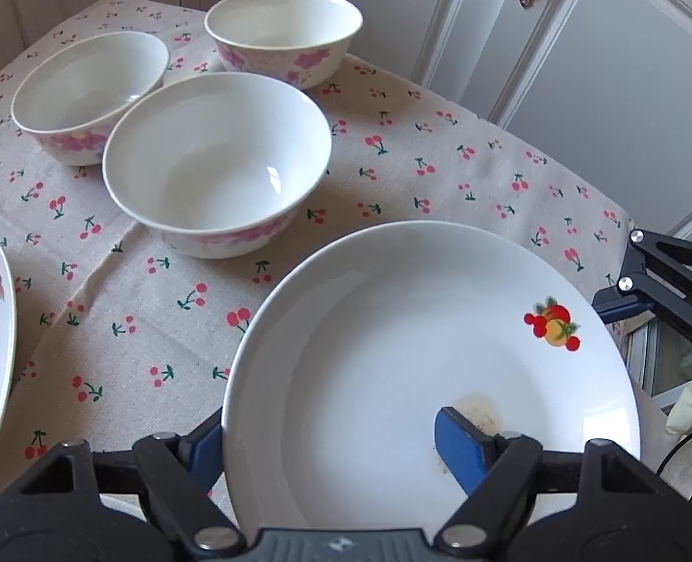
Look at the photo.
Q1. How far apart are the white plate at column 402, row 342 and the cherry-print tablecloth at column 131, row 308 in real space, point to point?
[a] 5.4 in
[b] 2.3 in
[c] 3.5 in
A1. a

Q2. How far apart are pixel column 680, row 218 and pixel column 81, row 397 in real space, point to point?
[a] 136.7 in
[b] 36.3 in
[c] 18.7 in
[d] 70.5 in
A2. b

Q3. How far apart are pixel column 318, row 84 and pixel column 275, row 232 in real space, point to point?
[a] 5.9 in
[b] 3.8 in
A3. a

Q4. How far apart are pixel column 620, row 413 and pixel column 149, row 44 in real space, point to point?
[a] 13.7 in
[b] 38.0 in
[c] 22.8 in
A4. a

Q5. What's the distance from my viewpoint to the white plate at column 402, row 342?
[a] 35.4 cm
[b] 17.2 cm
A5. b

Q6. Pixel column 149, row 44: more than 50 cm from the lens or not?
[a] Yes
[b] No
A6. b

